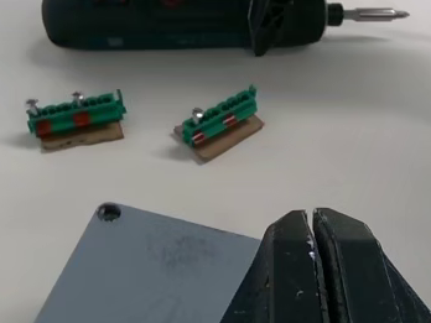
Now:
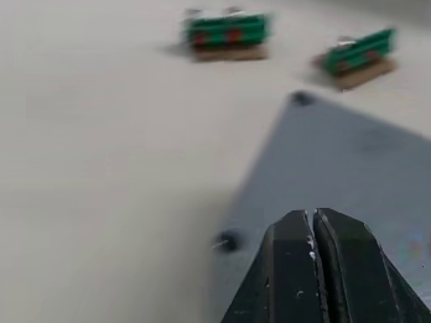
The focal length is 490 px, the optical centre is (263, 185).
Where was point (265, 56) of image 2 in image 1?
[120, 135]
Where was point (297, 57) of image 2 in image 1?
[155, 132]
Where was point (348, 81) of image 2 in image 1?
[207, 152]
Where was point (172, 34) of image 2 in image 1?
[20, 123]
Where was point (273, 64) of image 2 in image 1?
[128, 143]
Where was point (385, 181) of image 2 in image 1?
[191, 300]
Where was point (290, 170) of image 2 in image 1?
[83, 305]
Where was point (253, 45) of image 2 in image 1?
[107, 124]
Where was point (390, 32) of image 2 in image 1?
[252, 92]
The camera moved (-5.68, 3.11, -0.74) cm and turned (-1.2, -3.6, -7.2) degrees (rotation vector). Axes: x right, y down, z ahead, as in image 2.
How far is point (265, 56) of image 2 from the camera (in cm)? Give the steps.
Match in image 1: (120, 135)
Lens distortion: small
Corrected for the turn = (120, 135) rotated by (1.2, 3.6, 7.2) degrees = (160, 110)
Shift in x = 160 - 265 = -105 px
Pixels from centre = 160 - 263 = -103 px
Depth = (focal length * move right - pixels from centre * move ahead) / shift = (490 * (-5.68) - (-103) * (-0.74)) / (-105) = (-2783.2 - 76.22) / (-105) = -2859.42 / (-105) = 27.2 cm
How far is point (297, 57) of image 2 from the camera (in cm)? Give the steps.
Match in image 1: (155, 132)
Lens distortion: small
Corrected for the turn = (155, 132) rotated by (1.2, 3.6, 7.2) degrees = (195, 111)
Shift in x = 195 - 297 = -102 px
Pixels from centre = 195 - 263 = -68 px
Depth = (focal length * move right - pixels from centre * move ahead) / shift = (490 * (-5.68) - (-68) * (-0.74)) / (-102) = (-2783.2 - 50.32) / (-102) = -2833.52 / (-102) = 27.8 cm
